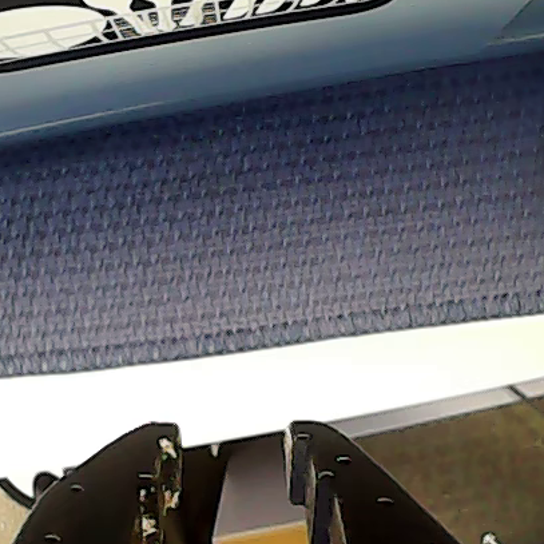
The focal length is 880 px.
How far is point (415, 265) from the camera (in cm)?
32.8
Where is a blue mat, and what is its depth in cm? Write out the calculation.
Pixel: (154, 230)
Edges: (155, 120), (185, 356)
Apparent span = sqrt((185 - 155)^2 + (356 - 120)^2) = 238 px
True span ≈ 9.0 cm
Distance from the camera = focal length * true span / apparent span = 880 * 9.0 / 238 = 33.3 cm
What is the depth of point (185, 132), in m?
0.326
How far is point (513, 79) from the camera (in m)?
0.319
